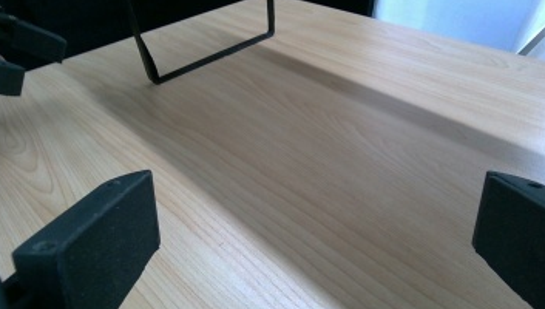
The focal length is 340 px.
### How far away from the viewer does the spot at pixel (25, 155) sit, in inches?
11 in.

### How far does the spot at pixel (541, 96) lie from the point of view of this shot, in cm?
32 cm.

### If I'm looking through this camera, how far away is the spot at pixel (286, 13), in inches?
22 in.

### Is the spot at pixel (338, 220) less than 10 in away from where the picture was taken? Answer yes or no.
Yes.

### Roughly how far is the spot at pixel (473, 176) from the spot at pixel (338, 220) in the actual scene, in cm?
11 cm.

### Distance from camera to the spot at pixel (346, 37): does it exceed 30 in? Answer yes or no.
No.

